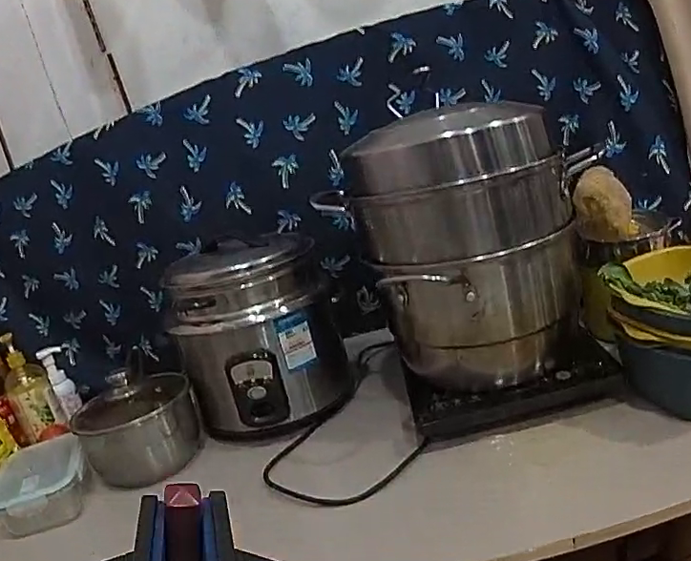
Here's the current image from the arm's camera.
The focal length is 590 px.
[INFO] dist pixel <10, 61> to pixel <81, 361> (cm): 66.3
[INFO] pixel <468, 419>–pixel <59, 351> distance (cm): 78.8
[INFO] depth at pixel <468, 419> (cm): 69.8
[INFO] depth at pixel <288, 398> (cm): 79.5
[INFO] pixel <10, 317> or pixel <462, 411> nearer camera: pixel <462, 411>
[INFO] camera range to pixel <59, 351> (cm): 104.8
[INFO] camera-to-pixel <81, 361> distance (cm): 111.7
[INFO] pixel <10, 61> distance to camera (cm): 103.0
